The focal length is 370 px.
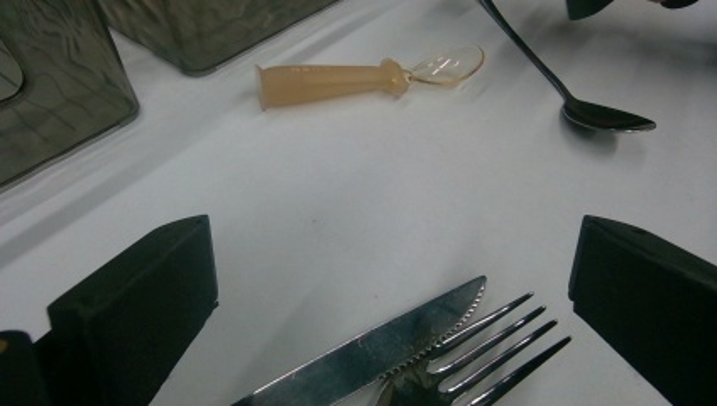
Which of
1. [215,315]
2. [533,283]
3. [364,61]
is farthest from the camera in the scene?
[364,61]

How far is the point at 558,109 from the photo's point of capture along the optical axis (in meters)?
0.219

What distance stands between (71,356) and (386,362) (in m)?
0.088

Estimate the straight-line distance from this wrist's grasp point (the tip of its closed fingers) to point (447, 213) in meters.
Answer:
0.056

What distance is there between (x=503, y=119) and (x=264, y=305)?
0.162 meters

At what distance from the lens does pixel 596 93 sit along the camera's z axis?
0.235 metres

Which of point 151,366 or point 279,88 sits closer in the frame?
point 151,366

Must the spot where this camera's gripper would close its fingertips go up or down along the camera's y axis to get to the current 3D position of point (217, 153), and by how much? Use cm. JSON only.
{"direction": "up", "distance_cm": 3.0}

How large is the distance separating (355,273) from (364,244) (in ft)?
0.043

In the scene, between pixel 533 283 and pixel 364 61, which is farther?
pixel 364 61

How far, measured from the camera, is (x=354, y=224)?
152mm

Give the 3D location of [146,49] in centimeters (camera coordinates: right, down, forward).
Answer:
(-11.8, -8.5, 20.2)

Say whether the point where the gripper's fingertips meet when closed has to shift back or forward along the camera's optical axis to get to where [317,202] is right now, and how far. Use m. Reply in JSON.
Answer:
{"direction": "forward", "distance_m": 0.043}

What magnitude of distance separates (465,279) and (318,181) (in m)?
0.074

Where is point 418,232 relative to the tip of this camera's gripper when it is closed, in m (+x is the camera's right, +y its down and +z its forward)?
(0.015, 0.005, 0.040)

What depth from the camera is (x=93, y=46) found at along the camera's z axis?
140 millimetres

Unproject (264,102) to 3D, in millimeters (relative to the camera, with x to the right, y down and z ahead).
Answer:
(-47, -50, 182)

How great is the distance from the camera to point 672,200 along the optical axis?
0.185 m

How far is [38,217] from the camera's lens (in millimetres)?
136

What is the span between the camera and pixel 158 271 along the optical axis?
69 mm

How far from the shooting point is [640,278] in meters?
0.065

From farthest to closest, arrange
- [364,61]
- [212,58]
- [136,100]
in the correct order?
[364,61] → [212,58] → [136,100]

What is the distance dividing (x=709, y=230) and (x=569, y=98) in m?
0.099

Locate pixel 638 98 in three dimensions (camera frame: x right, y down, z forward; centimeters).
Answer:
(18.3, -6.8, 23.8)

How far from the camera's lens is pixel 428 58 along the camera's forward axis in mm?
233

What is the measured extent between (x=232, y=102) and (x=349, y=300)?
4.65 inches

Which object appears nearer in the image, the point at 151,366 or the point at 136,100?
the point at 151,366
